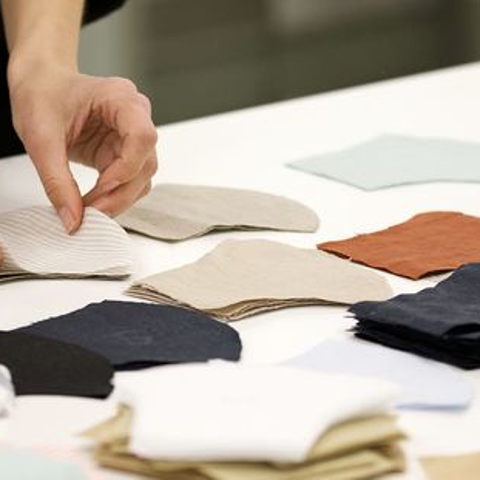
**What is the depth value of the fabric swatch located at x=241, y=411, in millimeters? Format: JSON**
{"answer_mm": 1146}

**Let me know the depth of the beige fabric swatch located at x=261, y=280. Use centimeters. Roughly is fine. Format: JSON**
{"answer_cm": 141}

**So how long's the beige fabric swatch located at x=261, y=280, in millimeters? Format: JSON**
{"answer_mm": 165}

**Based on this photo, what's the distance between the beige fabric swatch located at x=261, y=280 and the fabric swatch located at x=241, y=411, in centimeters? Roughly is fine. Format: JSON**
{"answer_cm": 28}

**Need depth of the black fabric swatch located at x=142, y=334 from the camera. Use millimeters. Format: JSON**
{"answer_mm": 1315}

